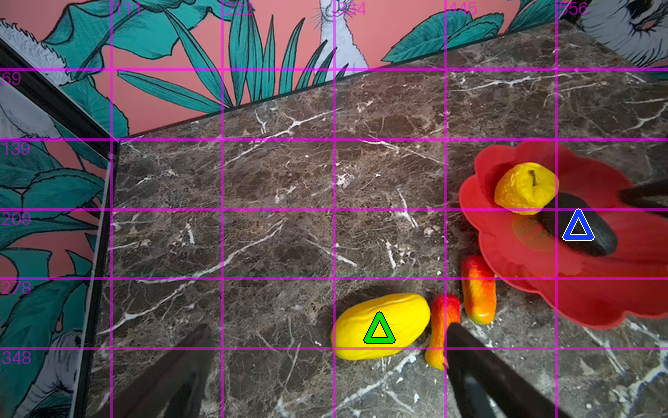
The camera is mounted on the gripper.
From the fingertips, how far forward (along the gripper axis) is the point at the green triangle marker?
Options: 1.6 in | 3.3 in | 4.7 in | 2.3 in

4.7 in

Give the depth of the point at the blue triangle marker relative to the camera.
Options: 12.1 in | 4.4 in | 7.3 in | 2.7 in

12.1 in

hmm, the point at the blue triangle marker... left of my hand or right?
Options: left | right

right

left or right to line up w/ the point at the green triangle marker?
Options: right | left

right

